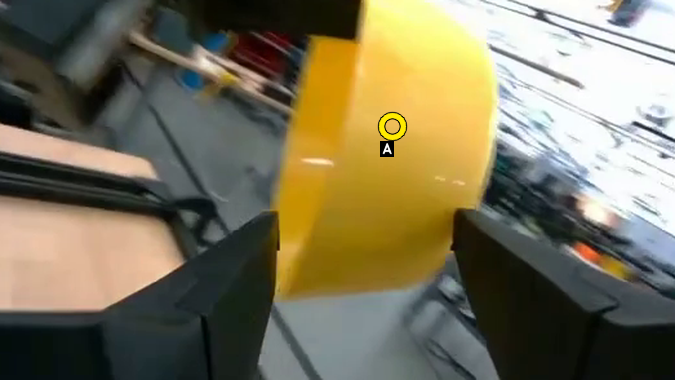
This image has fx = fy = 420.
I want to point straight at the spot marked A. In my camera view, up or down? Up
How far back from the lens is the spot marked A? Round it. Approx. 4 inches
